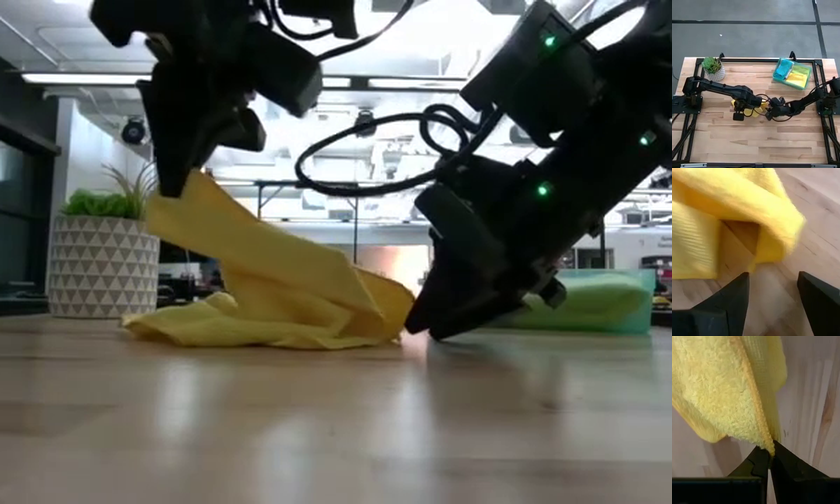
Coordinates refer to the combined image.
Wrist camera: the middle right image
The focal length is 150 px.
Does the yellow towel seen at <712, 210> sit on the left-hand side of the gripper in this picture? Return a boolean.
true
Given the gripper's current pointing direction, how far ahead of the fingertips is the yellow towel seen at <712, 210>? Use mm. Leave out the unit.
16
